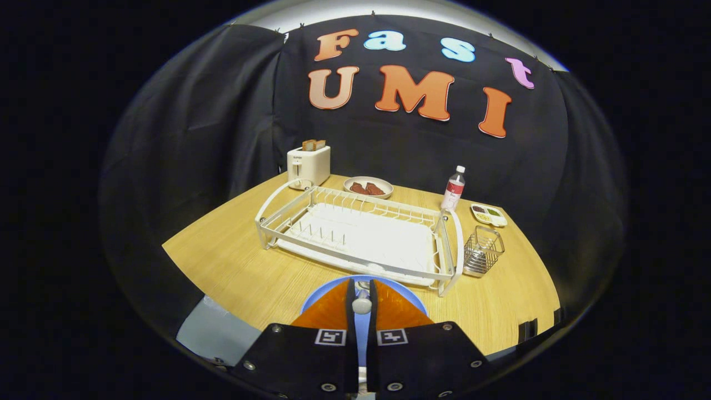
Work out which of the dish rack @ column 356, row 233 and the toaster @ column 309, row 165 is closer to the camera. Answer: Closer: the dish rack
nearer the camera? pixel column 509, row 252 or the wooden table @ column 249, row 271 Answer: Looks like the wooden table @ column 249, row 271.
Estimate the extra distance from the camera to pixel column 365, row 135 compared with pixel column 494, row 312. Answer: 613mm, approximately.
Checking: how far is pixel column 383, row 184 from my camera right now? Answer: Estimated at 743mm.
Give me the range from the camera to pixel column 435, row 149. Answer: The depth is 754mm.
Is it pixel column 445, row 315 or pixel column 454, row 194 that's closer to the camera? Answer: That would be pixel column 445, row 315.
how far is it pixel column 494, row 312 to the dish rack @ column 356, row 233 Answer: I get 370mm.
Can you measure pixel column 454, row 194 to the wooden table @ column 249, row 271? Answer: 636mm or so.
